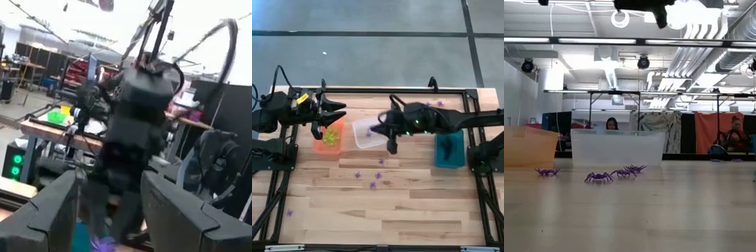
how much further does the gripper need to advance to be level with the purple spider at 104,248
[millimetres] 72 millimetres.
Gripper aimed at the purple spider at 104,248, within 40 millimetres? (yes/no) No.
